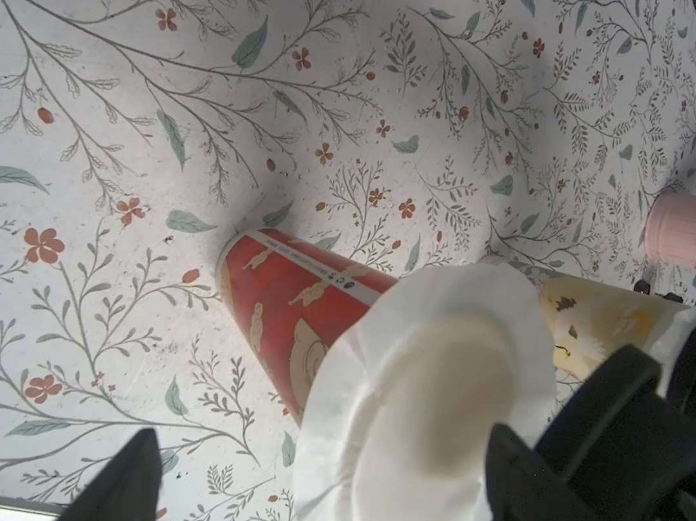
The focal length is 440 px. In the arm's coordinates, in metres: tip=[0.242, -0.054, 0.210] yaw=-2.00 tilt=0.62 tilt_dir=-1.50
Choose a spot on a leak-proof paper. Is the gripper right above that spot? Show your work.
Leak-proof paper: at (424, 419)
Going straight down, the gripper lands at: (143, 237)
Error right in the picture ≈ 0.053 m
Error up in the picture ≈ -0.025 m
Picture right, in the arm's axes = (cos(yaw), sin(yaw)) = (cos(-2.00), sin(-2.00)) = (-0.416, -0.909)
Picture up, in the arm's axes = (-sin(yaw), cos(yaw)) = (0.909, -0.416)
Move = error right × picture right + error up × picture up = 0.053 × (-0.416, -0.909) + (-0.025) × (0.909, -0.416) = (-0.045, -0.038) m
Target = tip + move = (0.242, -0.054) + (-0.045, -0.038) = (0.197, -0.092) m
Length of the move = √((-0.045)² + (-0.038)²) = 0.059 m
Lined up (within 0.02 m)? 0.059 ≥ 0.02, so no
